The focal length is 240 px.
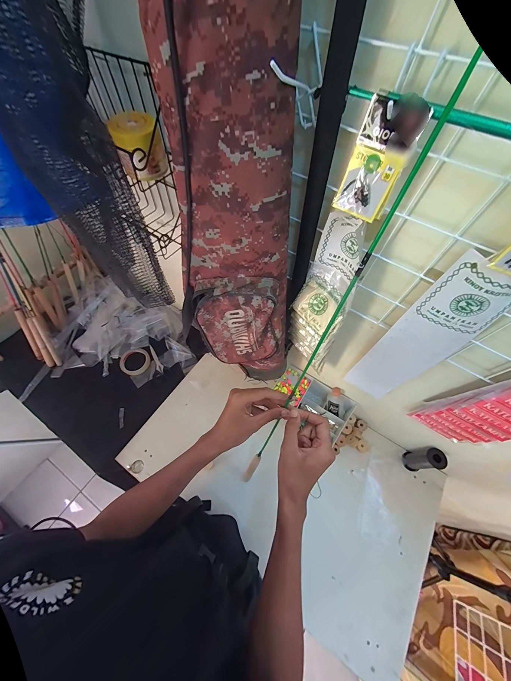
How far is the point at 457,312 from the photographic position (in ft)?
1.01

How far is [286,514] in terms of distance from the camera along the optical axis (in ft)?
1.05

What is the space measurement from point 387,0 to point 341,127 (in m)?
0.08

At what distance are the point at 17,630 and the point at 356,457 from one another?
0.71 metres

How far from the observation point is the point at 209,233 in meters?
0.32

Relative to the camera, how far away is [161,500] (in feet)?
1.22

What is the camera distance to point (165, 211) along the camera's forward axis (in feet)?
1.75

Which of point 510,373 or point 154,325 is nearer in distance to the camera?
point 510,373

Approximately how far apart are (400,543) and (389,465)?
17.8 centimetres

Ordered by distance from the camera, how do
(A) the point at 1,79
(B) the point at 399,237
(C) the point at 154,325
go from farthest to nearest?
(C) the point at 154,325 → (A) the point at 1,79 → (B) the point at 399,237

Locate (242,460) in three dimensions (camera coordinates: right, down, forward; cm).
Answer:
(-3.8, 34.4, 68.4)

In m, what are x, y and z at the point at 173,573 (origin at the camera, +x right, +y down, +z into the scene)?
(-0.108, 0.303, 0.309)

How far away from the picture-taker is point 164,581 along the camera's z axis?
291 mm

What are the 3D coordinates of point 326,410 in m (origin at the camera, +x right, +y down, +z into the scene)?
(0.211, 0.212, 0.724)

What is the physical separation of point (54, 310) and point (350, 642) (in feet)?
4.16

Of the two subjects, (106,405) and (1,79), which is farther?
(106,405)

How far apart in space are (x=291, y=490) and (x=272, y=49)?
0.46 m

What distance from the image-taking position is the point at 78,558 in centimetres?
28.4

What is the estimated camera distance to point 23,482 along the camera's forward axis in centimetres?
118.5

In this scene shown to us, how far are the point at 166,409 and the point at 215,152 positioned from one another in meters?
0.69

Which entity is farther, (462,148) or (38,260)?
(38,260)

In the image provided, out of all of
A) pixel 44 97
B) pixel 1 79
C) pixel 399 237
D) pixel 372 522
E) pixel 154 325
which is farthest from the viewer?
pixel 154 325

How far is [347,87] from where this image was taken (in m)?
0.23
